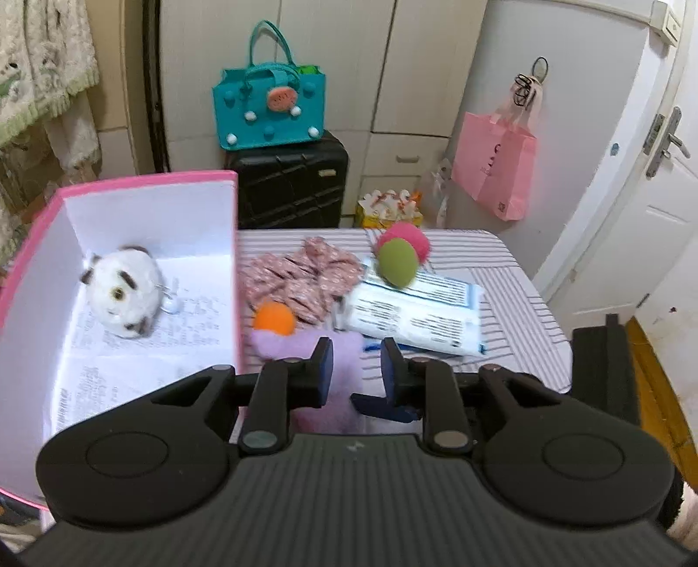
| closest to lens, the wipes pack or pixel (379,235) | The wipes pack. |
| camera-to-pink box at (144,183) distance | 26.6 centimeters. |
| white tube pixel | Can't see any white tube. |
| green ball position in the image | (397,264) |
| the orange ball at (274,317)–pixel (295,199) distance | 71.6 centimeters. |
